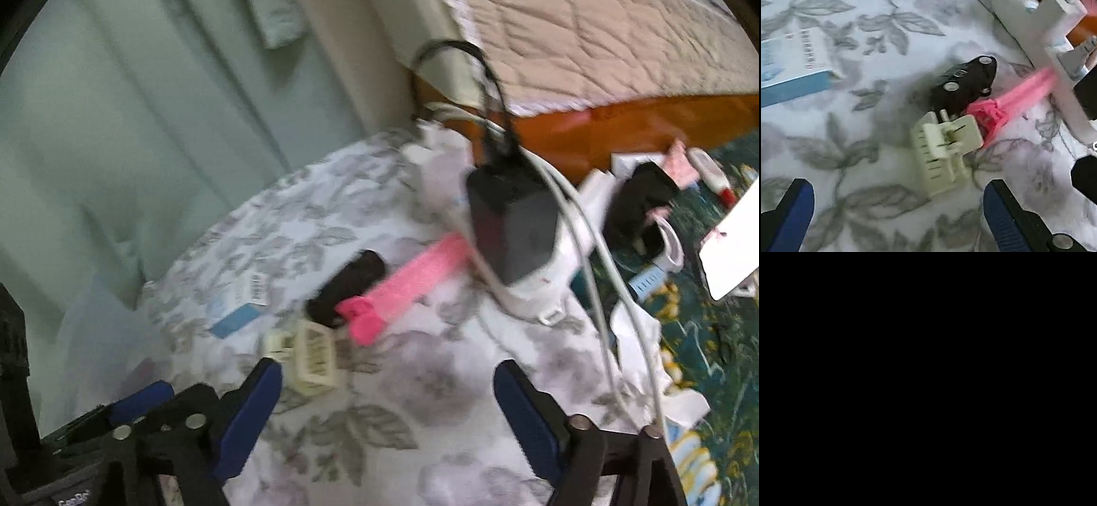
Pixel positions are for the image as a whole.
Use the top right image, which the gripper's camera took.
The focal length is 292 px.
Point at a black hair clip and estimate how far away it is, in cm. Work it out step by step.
Position in the image: (963, 83)
Endpoints: (951, 68), (973, 101)
Size in the image = √((973 - 951)² + (101 - 68)²) = 40 px
Actual size ≈ 3.1 cm
Distance from the camera = focal length × actual size / size in the image = 292 × 3.1 / 40 = 22.6 cm
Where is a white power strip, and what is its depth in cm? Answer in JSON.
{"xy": [1065, 48], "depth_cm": 26.2}
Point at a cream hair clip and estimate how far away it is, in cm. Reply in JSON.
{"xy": [944, 152], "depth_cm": 17.2}
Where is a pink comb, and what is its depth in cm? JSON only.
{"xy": [1007, 100], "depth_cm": 22.4}
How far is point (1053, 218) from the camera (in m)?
0.20
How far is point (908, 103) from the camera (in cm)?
23.3
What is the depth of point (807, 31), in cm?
22.0
